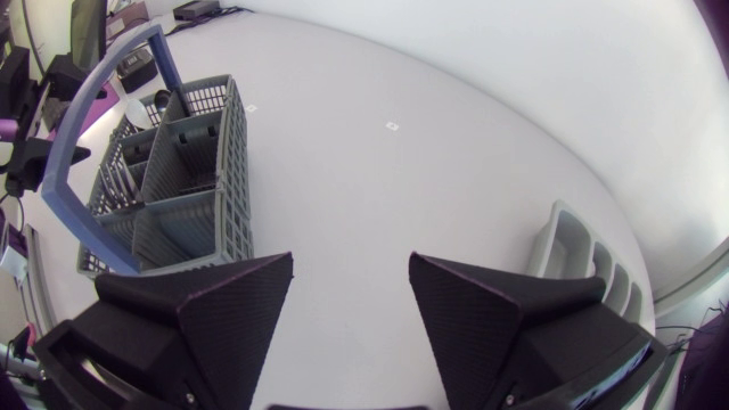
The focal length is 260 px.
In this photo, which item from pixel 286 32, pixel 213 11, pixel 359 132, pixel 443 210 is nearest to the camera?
pixel 443 210

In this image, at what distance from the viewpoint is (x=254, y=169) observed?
12.80 inches

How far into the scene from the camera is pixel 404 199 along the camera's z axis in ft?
1.049

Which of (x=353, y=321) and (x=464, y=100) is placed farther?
(x=464, y=100)

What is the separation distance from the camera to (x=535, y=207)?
334mm

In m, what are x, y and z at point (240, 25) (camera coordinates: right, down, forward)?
(-0.352, -0.517, 0.628)

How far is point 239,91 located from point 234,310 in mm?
459

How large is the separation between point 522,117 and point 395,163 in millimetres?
359

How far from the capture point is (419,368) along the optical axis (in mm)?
208

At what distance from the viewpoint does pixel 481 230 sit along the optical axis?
11.98 inches

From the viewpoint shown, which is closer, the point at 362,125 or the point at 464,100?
the point at 362,125

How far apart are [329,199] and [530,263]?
0.896 ft

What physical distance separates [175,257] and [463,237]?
31.6cm

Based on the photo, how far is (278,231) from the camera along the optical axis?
28.0cm

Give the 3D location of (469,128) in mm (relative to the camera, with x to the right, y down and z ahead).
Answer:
(206, -113, 419)

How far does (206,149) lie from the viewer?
25.1 centimetres

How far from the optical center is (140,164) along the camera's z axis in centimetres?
18.2

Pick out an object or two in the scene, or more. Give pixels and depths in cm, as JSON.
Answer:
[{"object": "basket", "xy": [171, 181], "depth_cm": 21.7}, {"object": "organizer", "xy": [566, 246], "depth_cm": 28.2}]
